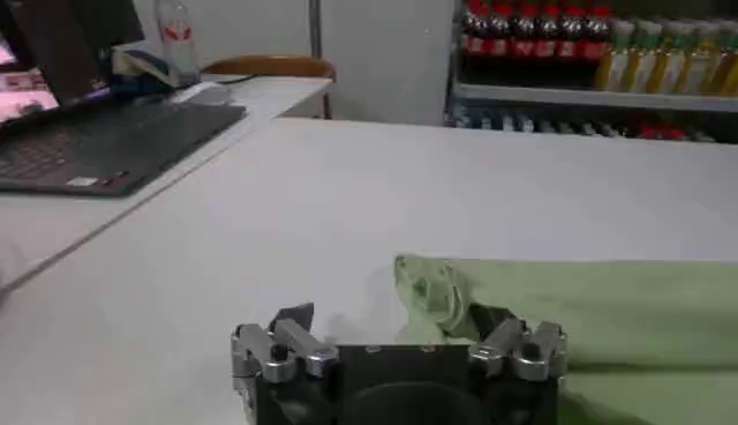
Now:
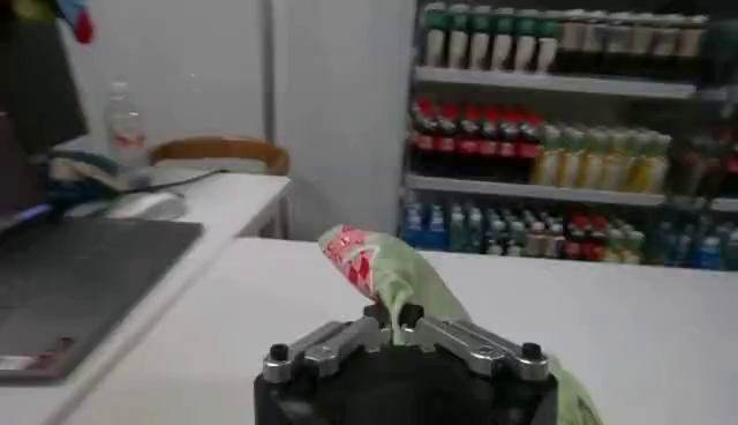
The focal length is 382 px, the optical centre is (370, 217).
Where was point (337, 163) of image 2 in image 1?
[385, 82]
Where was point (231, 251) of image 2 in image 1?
[272, 127]
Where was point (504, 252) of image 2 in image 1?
hidden
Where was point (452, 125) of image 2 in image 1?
[506, 24]
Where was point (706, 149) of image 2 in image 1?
out of view
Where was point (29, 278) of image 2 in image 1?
[97, 137]
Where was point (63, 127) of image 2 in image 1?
[120, 28]
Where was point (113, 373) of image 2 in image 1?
[164, 195]
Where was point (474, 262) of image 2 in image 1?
[512, 136]
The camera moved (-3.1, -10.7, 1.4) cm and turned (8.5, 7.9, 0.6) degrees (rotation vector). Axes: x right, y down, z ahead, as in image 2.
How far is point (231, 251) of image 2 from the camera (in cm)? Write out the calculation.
Match in image 1: (272, 127)
Lens distortion: small
Corrected for the turn = (272, 127) rotated by (-8.5, -7.9, -0.6) degrees = (216, 184)
Disparity in y = 184 - 251 = -67 px
Pixels from centre = 184 - 217 = -33 px
Depth = (focal length * move down - pixels from centre * move ahead) / disparity = (382 * (-10.7) - (-33) * 1.4) / (-67) = (-4087.4 - (-46.2)) / (-67) = -4041.2 / (-67) = 60.3 cm
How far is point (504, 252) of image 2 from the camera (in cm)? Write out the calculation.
Match in image 1: hidden, so can't triangulate
Depth by eye: about 141.3 cm
